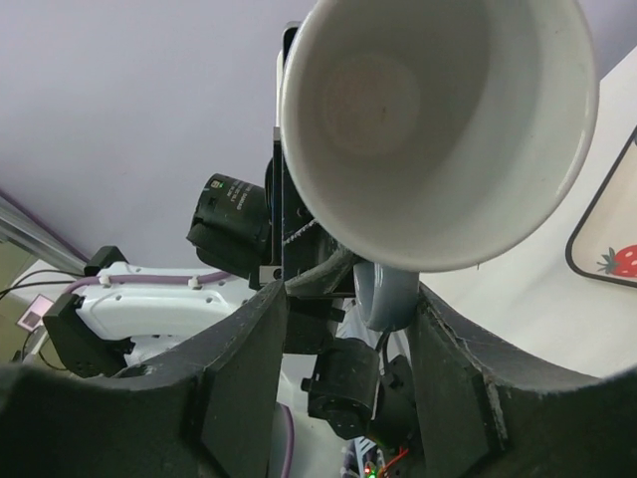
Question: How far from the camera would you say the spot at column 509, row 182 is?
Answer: about 10.3 cm

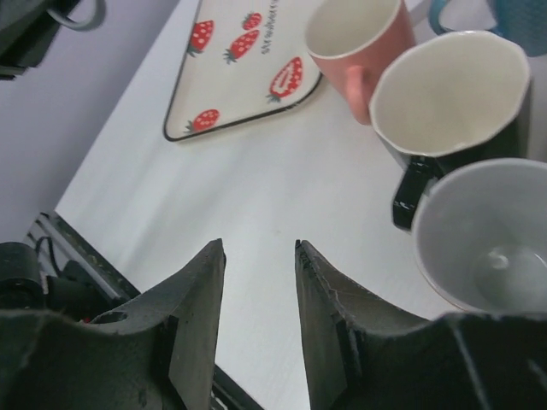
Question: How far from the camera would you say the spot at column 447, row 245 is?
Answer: about 22.0 cm

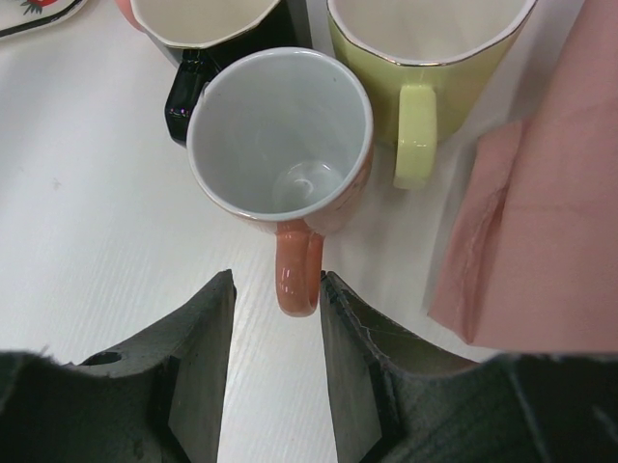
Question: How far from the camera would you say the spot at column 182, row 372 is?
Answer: about 6.7 cm

